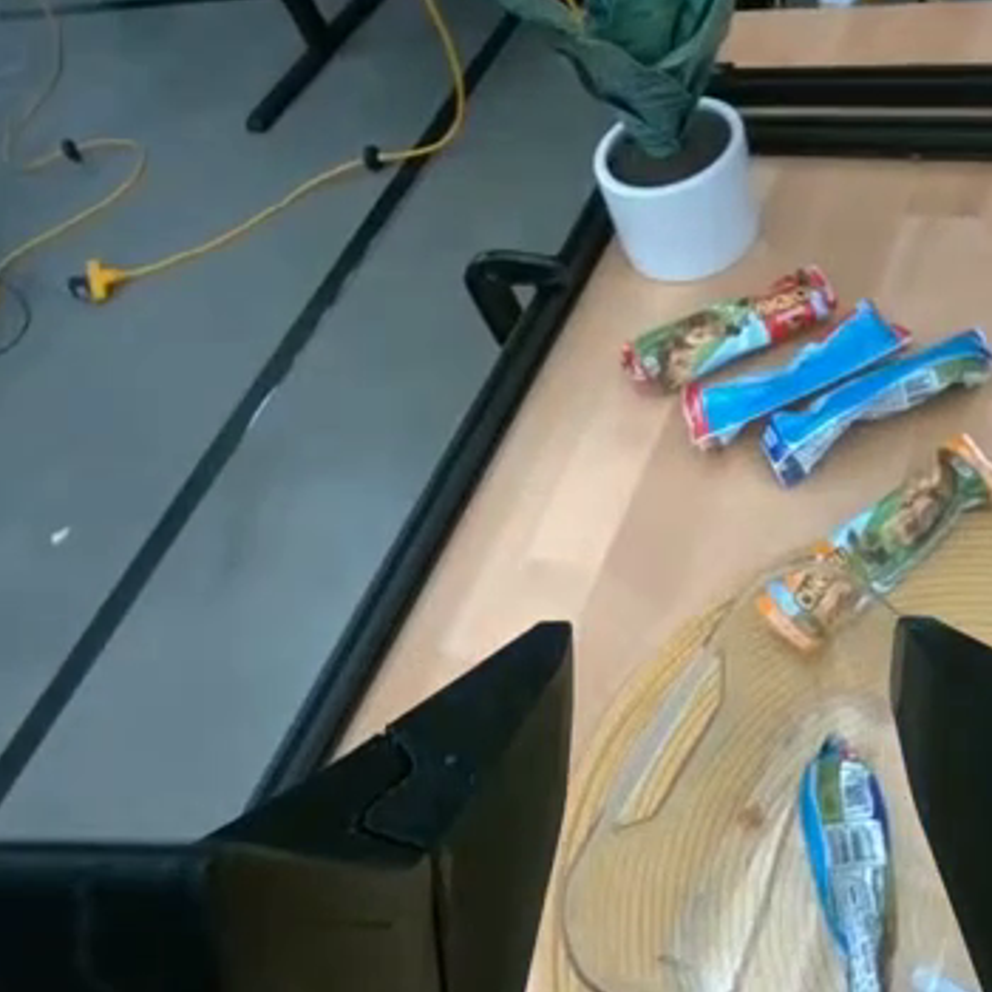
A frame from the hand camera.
**Question:** Figure out if the end effector must move up or down in its own image frame to point at the blue-and-silver bar.
**Answer:** down

**Question:** Give me the side offset to the blue-and-silver bar, measured from the fingertips.
**Answer:** right 8.0 cm

**Question:** How far does the hand have to reach forward to get level with the blue-and-silver bar?
**Answer:** 20.4 cm

